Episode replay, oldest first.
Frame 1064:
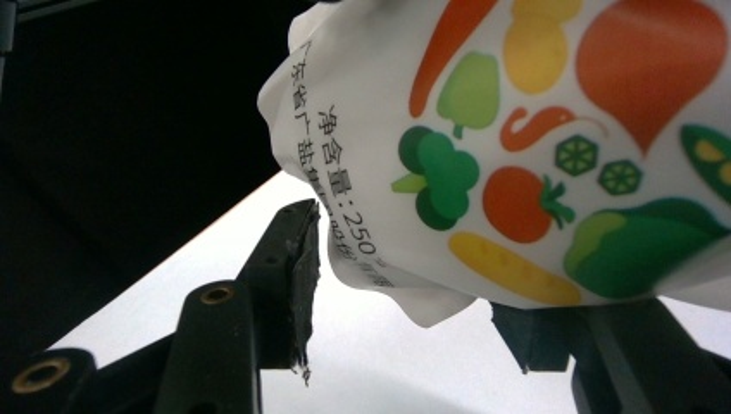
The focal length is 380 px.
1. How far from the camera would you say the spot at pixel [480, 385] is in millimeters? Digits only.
172
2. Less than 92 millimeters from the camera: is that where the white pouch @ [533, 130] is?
Yes
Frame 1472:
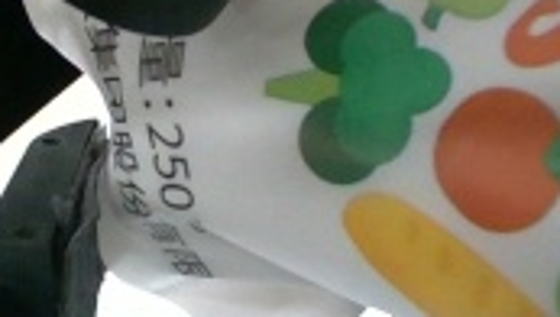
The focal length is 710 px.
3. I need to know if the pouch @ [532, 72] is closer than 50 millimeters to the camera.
No
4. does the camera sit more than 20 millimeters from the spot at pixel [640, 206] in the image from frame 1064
Yes
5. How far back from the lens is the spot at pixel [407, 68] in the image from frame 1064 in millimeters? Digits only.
62
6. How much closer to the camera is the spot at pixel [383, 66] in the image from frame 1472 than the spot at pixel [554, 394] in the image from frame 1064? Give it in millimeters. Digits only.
89
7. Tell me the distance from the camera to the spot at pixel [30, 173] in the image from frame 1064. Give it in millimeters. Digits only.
748
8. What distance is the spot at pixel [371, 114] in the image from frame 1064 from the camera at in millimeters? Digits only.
68
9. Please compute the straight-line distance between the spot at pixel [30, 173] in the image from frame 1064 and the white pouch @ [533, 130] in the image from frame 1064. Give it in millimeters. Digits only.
986
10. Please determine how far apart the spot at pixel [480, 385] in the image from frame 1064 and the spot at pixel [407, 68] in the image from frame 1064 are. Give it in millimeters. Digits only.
159
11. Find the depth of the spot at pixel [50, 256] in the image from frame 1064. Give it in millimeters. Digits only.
800
